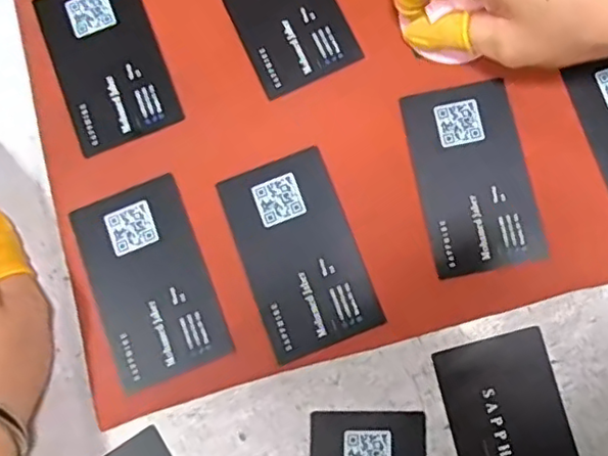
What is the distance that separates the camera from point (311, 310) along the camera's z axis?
0.940 ft

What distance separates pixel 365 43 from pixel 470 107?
2.34 inches

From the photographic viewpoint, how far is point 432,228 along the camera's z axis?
11.17 inches

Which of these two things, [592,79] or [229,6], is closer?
[592,79]

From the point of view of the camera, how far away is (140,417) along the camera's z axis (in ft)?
0.973

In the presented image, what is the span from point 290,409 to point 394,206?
101mm

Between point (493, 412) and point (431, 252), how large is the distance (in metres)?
0.075

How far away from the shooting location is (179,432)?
0.295 meters

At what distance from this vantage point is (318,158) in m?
0.298

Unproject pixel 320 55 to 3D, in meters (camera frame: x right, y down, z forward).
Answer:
(0.008, -0.083, 0.306)

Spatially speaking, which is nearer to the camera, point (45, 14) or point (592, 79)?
point (592, 79)

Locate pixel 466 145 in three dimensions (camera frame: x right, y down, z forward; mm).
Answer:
(75, -38, 288)

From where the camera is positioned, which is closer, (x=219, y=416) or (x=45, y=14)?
(x=219, y=416)

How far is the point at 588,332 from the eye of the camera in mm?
275

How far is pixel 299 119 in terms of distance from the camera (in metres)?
0.302

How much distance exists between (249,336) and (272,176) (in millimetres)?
73

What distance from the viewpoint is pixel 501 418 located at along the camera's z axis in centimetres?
27.5

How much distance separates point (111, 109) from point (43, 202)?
0.177 feet

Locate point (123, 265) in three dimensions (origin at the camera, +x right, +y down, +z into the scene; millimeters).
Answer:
(-80, 16, 302)

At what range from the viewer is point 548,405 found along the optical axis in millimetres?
273

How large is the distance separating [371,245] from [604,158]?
0.373ft
